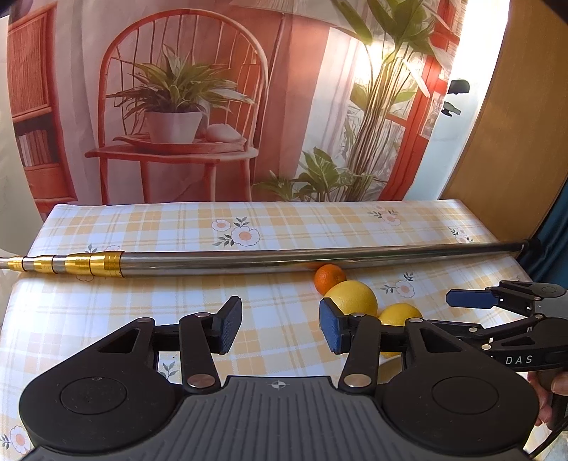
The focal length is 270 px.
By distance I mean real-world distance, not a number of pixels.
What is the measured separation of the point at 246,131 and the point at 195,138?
0.13 metres

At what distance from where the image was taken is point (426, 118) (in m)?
0.62

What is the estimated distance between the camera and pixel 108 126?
0.52 meters

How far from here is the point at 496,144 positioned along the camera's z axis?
47.3 cm

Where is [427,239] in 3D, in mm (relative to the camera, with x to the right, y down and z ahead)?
(269, 0, 427)

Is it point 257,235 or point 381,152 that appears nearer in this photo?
point 257,235

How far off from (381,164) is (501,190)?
1.193ft

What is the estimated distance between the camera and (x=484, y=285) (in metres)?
0.35

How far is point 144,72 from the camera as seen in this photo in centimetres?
45.0

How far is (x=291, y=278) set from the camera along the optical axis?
1.027 ft

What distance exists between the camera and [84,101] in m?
0.45

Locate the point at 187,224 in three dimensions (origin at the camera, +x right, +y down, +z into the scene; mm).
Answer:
(-128, -21, 357)

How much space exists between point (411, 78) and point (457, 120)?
15.61 inches

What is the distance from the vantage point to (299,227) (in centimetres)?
39.1

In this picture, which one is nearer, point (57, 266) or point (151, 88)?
point (57, 266)

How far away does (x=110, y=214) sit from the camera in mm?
347

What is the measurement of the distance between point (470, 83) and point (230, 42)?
809 mm

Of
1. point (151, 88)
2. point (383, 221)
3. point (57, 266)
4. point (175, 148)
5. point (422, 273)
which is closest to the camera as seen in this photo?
point (57, 266)

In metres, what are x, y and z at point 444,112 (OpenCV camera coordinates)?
(0.618, -0.475, 0.768)

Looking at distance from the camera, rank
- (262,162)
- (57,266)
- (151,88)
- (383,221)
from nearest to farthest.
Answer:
(57,266) → (383,221) → (151,88) → (262,162)

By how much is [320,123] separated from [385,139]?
0.19 meters

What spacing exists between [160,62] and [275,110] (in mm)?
299
